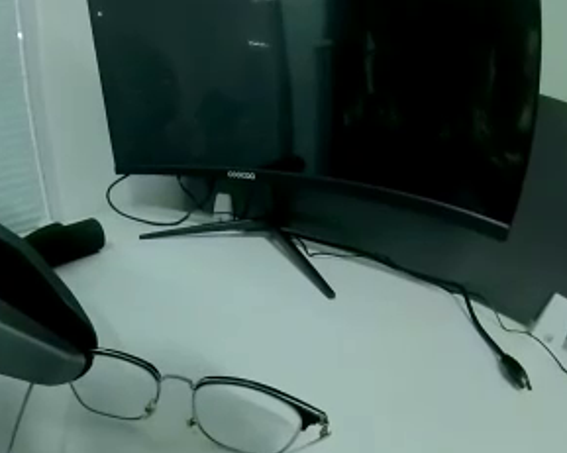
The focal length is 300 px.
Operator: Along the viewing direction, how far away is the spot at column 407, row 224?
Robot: It's about 44.6 centimetres away.
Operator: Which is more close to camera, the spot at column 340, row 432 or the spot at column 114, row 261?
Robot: The spot at column 340, row 432, I think.
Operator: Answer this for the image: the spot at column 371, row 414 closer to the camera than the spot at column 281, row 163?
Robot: yes
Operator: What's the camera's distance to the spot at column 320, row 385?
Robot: Depth: 20.4 centimetres.
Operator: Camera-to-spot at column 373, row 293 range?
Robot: Depth: 37.6 centimetres.
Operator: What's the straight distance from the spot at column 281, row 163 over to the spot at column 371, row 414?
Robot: The distance is about 31.1 centimetres.
